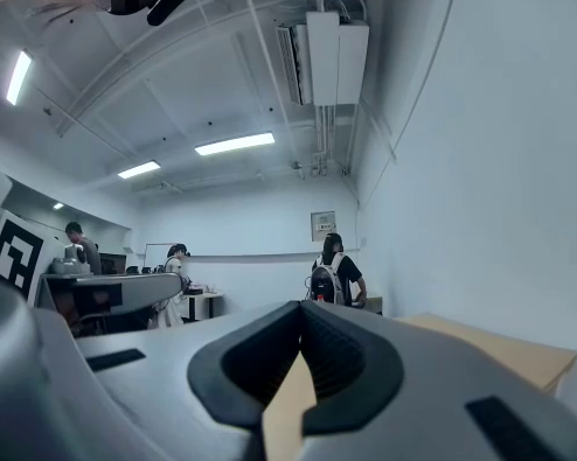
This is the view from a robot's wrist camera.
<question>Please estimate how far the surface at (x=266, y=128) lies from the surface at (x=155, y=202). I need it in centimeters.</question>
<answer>about 376.3 cm</answer>
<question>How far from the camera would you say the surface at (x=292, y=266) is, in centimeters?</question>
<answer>about 334.5 cm</answer>
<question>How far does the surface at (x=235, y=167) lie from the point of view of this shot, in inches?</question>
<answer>about 134.2 in</answer>
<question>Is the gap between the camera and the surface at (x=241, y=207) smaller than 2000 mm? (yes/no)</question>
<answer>no</answer>
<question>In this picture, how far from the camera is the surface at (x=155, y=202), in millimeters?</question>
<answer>about 4201 mm</answer>
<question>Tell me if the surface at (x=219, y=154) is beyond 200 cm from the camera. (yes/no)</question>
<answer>yes</answer>
